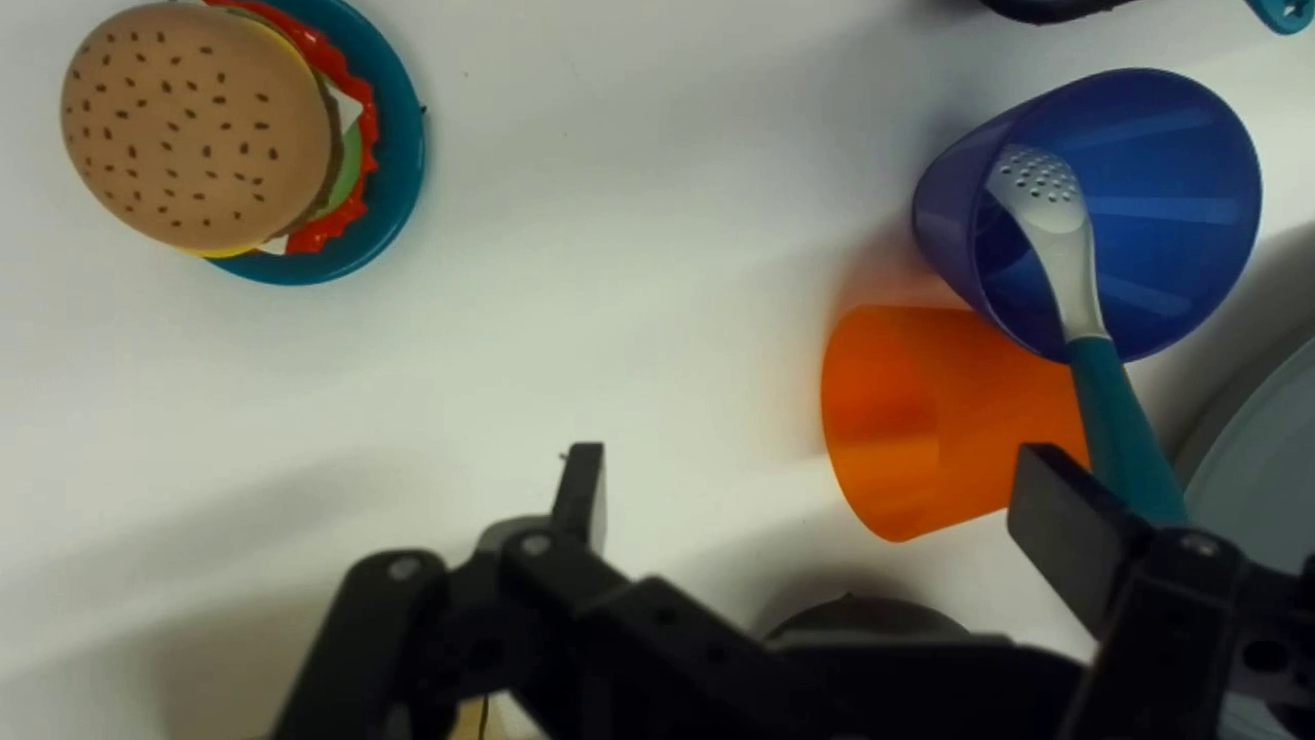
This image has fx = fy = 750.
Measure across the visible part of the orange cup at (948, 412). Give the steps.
True size: about 9.7 cm
Edge pixels: (899, 261), (982, 516)
Size in pixels = sqrt((982 - 899)^2 + (516 - 261)^2) = 268 px
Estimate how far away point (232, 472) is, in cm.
28.9
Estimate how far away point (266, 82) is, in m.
0.20
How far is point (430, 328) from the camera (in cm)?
27.7
